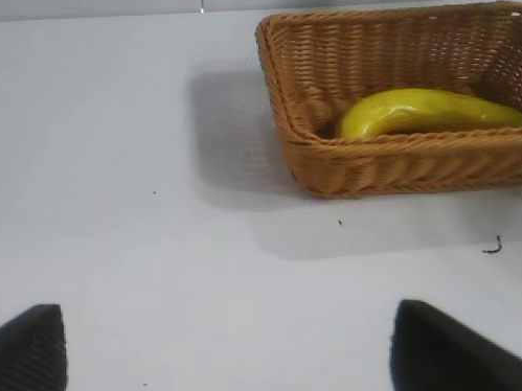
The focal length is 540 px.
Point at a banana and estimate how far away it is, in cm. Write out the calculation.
Location: (427, 108)
Endpoints: (342, 117), (502, 104)
Apparent span = √((502 − 342)² + (117 − 104)²) = 161 px
Actual span ≈ 13.9 cm
Depth = focal length × actual span ÷ apparent span = 540 × 13.9 ÷ 161 = 46.6 cm
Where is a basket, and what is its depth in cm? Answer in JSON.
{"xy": [395, 163], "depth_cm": 38.8}
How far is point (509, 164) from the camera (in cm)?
41.3
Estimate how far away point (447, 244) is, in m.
0.414
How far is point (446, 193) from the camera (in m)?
0.444
